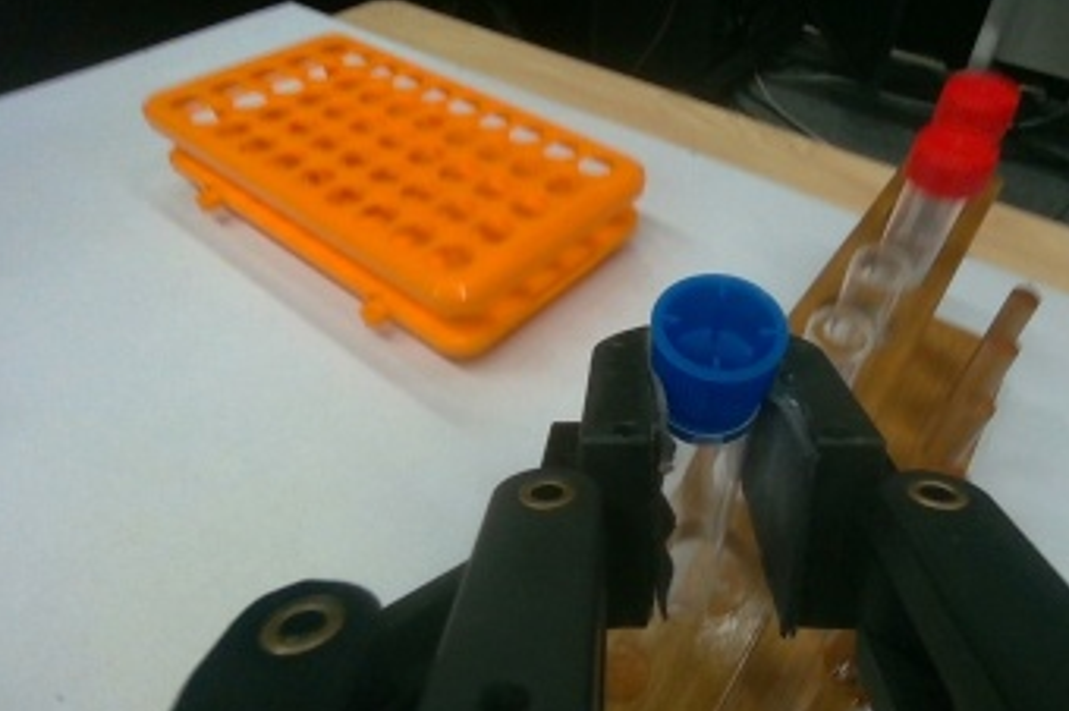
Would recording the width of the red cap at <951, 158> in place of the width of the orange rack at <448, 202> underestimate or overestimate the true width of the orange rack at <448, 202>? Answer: Underestimate.
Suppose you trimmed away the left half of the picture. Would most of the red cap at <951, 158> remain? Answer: Yes.
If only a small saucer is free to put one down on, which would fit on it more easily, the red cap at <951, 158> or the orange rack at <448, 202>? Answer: The red cap.
